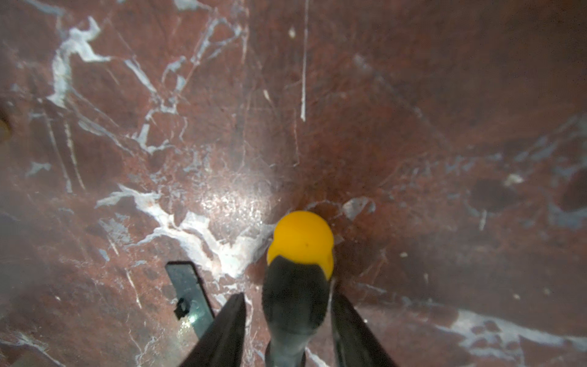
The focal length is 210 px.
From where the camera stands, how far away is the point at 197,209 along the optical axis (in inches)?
3.75

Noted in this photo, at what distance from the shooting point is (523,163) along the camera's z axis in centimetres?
6.3

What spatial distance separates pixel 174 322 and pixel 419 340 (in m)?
0.140

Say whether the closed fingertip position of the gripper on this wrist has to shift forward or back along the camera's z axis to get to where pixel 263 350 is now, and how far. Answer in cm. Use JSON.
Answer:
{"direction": "forward", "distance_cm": 2.9}

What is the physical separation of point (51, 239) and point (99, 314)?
60mm

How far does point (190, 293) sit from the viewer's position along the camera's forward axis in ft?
0.383

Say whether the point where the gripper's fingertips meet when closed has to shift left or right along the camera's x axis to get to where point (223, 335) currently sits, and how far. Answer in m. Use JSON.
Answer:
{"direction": "left", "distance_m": 0.021}

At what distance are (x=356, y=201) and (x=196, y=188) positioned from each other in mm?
68

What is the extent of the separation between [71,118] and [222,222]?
0.257 feet

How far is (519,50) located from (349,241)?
72 millimetres

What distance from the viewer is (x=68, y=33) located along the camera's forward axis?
77 mm

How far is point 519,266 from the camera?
75 mm

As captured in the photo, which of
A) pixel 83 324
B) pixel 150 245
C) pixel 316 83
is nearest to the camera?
pixel 316 83

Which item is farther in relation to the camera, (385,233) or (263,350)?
(263,350)

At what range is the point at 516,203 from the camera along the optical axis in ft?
0.222

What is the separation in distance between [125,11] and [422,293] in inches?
5.94

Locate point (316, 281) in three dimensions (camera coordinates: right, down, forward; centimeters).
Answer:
(1.0, 3.0, 6.9)

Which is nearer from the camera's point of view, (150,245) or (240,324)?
(240,324)

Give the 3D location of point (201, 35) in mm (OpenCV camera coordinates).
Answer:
(-28, -46, 68)

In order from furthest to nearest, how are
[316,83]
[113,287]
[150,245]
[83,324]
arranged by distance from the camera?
[83,324], [113,287], [150,245], [316,83]

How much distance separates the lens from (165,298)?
0.411ft

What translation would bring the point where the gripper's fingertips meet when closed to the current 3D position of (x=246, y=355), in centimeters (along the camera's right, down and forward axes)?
(-2.6, 5.0, 3.5)

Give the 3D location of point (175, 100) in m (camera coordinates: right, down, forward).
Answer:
(-0.042, -0.030, 0.078)

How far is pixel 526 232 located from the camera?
2.76 inches

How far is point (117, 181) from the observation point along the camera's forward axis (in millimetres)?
99

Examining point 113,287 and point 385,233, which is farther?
point 113,287

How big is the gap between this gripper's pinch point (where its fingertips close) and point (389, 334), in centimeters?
5.2
